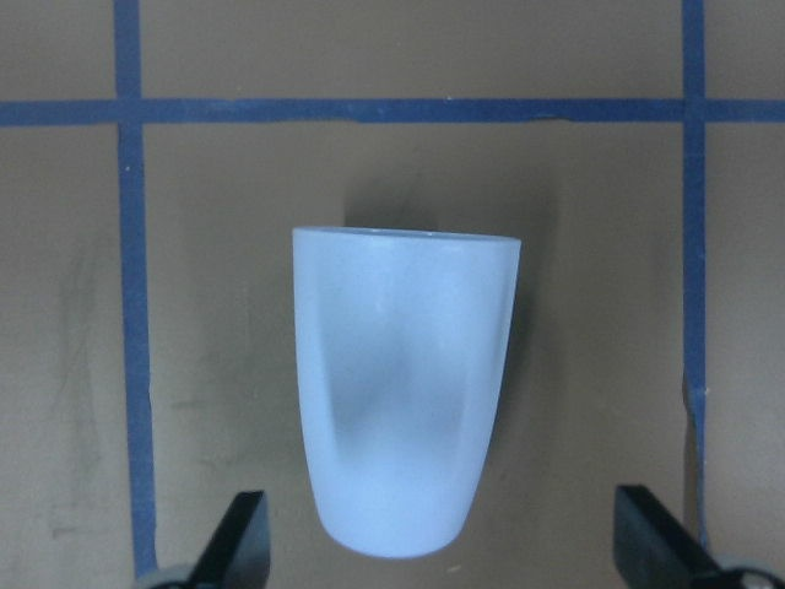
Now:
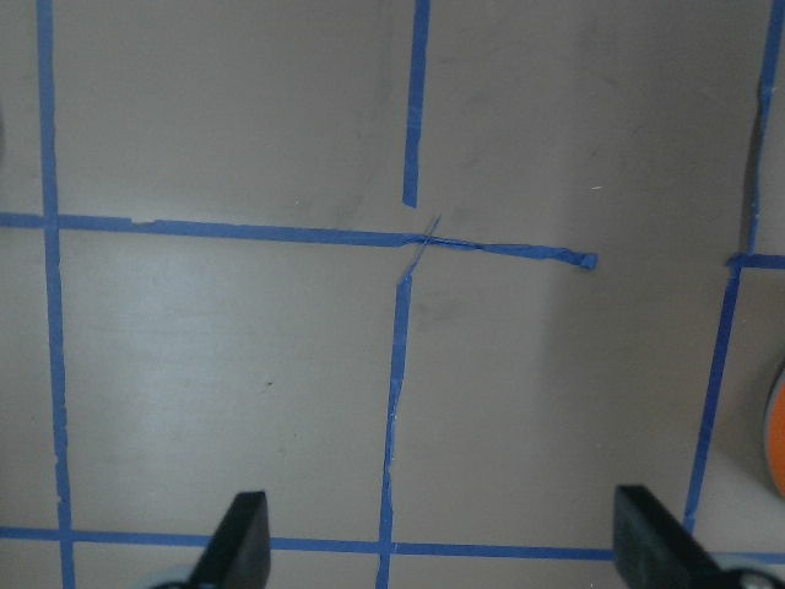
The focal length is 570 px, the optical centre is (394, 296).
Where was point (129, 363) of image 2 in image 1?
out of view
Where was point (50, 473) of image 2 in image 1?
out of view
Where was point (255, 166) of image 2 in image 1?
out of view
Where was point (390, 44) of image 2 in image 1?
[94, 385]
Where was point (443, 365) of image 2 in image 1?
out of view
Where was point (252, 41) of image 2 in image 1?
out of view
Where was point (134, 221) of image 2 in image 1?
out of view
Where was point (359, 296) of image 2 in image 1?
out of view
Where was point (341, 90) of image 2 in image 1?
[20, 462]
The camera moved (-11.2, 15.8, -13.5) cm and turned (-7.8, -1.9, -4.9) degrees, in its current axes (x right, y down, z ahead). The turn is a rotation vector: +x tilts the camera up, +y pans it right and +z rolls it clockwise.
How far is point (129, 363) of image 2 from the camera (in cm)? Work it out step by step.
Match in image 1: out of view, so can't triangulate
Depth by eye: about 40.4 cm
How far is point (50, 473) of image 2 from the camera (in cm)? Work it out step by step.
Match in image 1: out of view, so can't triangulate
Depth by eye: about 41.7 cm
